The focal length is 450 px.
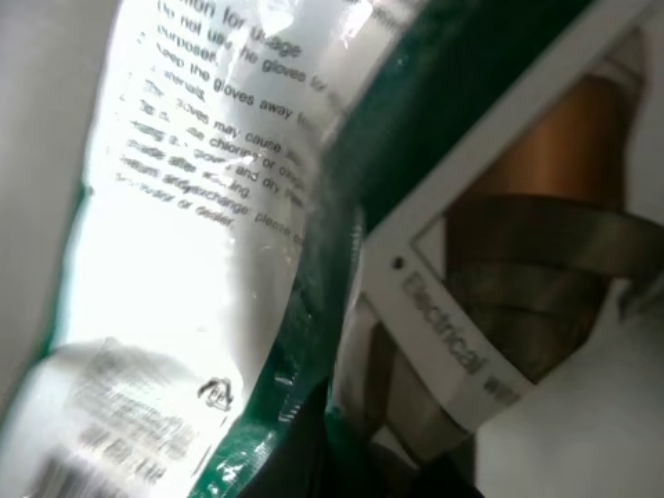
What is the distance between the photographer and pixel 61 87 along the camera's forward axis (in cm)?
9.8

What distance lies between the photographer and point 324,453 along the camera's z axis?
69 mm

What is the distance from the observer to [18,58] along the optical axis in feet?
0.330

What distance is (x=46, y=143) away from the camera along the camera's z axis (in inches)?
3.96

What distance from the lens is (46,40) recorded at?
10.1cm

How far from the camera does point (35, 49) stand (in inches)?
3.97

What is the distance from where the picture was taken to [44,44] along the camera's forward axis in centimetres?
10.1

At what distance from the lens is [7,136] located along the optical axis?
0.104m
